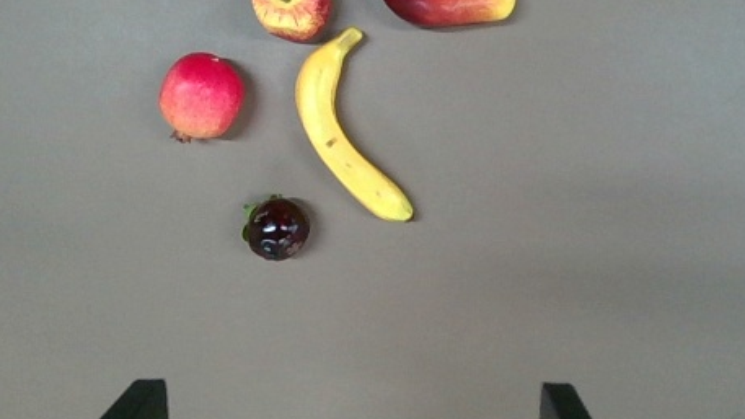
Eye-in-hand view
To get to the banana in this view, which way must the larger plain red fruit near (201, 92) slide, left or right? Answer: right
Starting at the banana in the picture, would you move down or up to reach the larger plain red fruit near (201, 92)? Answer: up
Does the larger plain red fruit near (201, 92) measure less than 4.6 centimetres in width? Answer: No.
